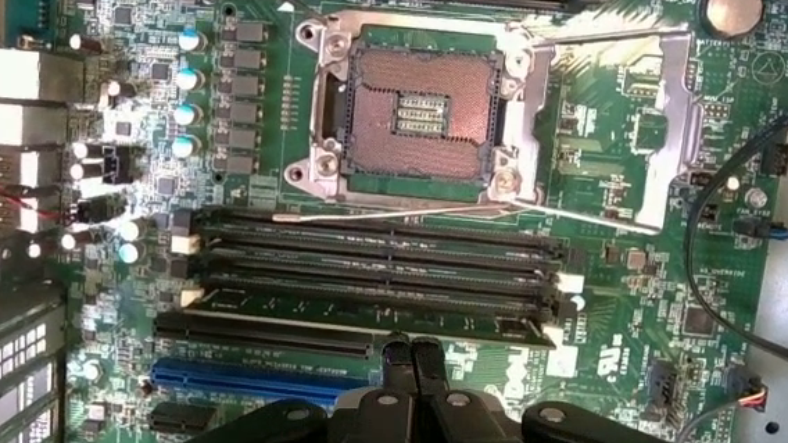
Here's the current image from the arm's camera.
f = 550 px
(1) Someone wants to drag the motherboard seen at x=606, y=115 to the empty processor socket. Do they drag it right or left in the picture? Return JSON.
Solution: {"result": "left"}
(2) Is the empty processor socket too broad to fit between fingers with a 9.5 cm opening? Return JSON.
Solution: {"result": false}
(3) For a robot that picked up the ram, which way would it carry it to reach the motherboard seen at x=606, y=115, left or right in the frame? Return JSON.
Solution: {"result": "right"}
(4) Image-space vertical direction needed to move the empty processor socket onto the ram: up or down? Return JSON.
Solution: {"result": "down"}
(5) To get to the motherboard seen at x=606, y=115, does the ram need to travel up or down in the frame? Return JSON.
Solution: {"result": "up"}
